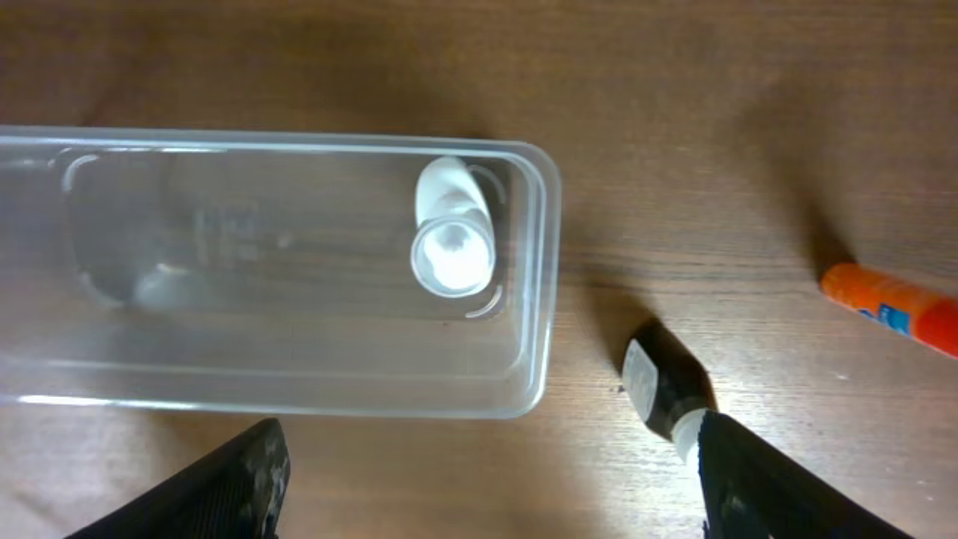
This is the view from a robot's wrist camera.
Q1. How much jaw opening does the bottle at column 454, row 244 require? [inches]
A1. The bottle at column 454, row 244 is roughly 1.2 in across.

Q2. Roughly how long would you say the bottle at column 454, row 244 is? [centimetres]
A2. The overall length of the bottle at column 454, row 244 works out to 6.4 cm.

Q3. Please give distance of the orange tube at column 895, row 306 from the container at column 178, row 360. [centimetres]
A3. The distance separating the orange tube at column 895, row 306 and the container at column 178, row 360 is roughly 45.4 cm.

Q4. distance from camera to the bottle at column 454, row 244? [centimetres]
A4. Measured from the camera, the bottle at column 454, row 244 is 19.0 cm away.

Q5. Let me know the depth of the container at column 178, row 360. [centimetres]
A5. The container at column 178, row 360 has a depth from the camera of 34.5 cm.

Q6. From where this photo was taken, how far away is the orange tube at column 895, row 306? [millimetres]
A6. Along the camera's viewing axis, the orange tube at column 895, row 306 is 265 mm out.

